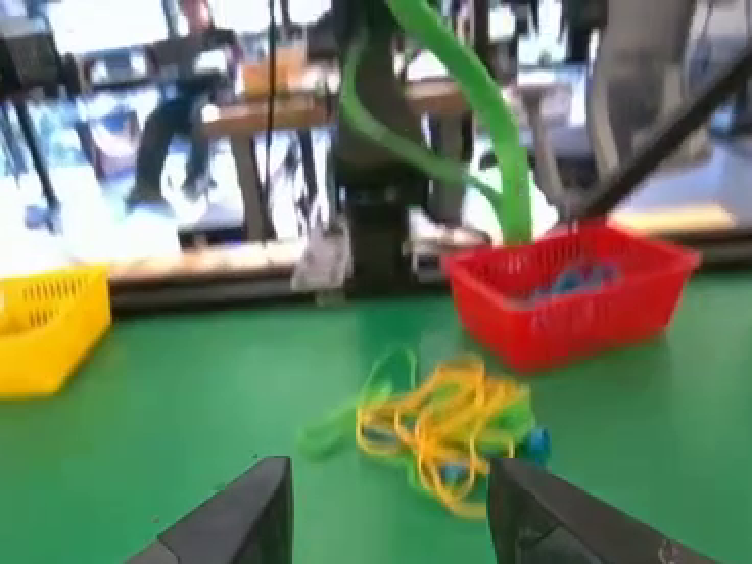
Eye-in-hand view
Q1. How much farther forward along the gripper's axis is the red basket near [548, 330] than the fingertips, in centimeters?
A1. Around 33.7 cm to go.

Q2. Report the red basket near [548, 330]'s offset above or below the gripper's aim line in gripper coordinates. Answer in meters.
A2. Shift 0.070 m down.

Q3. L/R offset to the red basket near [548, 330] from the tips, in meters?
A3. Estimate: 0.138 m right.

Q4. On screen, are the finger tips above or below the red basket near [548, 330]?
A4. The finger tips appear below the red basket near [548, 330] in the picture.

